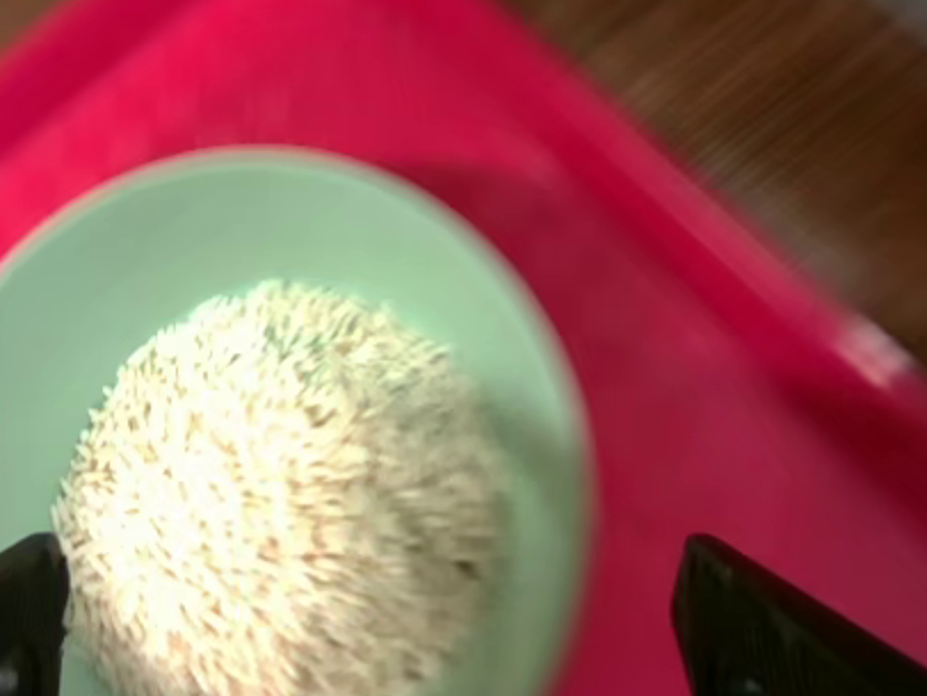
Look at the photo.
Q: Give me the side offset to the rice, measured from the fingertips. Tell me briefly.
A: 2.0 cm to the left, more or less.
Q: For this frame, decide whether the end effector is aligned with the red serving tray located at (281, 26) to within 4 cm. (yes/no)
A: No
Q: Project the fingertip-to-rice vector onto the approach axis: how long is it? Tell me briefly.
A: About 4.6 cm, forward only.
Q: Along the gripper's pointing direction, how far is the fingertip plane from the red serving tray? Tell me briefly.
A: I'd say 14.0 cm.
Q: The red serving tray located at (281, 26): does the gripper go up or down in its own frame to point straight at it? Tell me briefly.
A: It's up.
